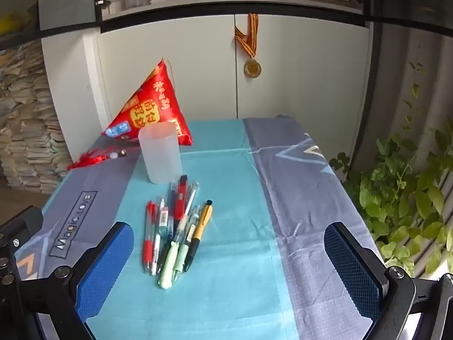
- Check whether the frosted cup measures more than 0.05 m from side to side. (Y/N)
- Y.
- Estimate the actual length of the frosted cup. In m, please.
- Roughly 0.113 m.
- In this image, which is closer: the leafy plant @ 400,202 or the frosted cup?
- The frosted cup.
